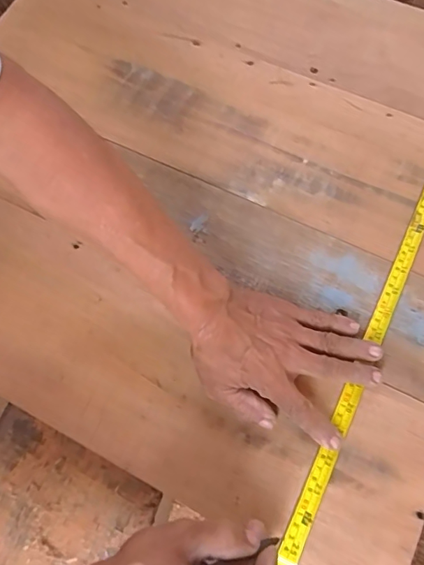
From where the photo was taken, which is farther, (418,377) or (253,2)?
(253,2)

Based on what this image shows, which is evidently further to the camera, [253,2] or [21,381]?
[253,2]

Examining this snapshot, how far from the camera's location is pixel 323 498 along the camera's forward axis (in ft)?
1.332

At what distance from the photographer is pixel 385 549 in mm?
386

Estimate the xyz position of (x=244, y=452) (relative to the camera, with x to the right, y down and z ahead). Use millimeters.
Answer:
(36, 155, 429)

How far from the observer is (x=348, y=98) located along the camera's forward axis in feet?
1.746

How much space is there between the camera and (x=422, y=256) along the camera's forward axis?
1.517ft

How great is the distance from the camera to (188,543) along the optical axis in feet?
1.155

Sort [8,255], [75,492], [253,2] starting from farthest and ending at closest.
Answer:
[253,2] → [8,255] → [75,492]

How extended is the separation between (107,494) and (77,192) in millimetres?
286

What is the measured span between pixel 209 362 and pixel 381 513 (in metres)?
0.200

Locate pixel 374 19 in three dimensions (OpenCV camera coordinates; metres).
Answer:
(0.219, -0.347, 0.563)

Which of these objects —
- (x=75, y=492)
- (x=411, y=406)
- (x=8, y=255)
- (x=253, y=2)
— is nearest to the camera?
(x=411, y=406)

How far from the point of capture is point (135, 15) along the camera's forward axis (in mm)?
610

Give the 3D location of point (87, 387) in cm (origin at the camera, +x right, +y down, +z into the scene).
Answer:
(-11.5, 10.0, 47.0)

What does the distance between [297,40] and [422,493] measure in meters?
0.531

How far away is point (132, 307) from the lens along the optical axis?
1.590ft

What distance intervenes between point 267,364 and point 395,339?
5.32 inches

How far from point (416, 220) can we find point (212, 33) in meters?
0.357

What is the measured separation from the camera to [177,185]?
1.713ft

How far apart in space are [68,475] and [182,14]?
56.6 centimetres

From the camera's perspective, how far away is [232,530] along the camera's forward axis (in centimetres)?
36.3
